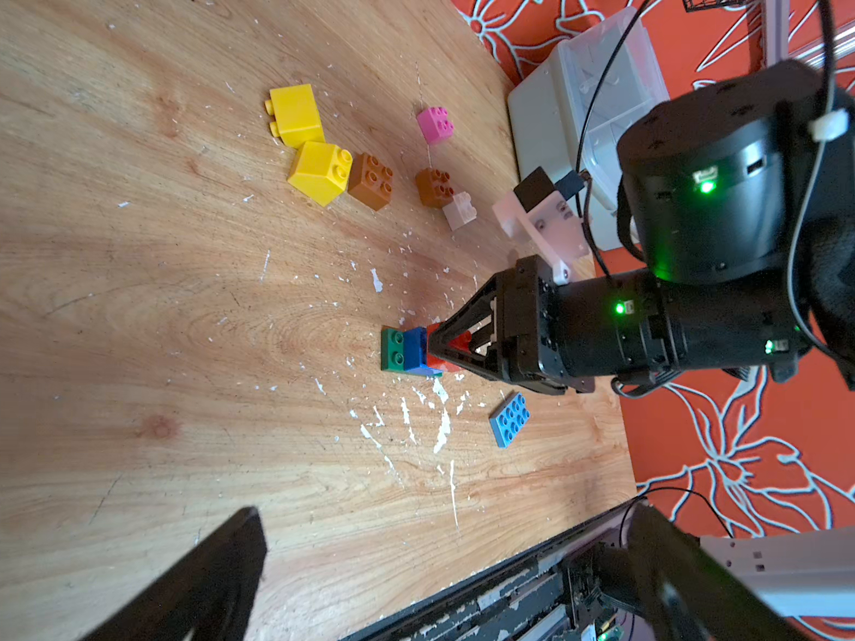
1. Scrolling through this picture from its upper end, which of the small brown studded plastic brick near (431,180) or the blue brick near (511,416) do you come across first?
the small brown studded plastic brick
2. If detections are sorted by top-left-origin y in ascending order, which comes first, the blue brick near (511,416) or the pink brick near (435,123)?
the pink brick
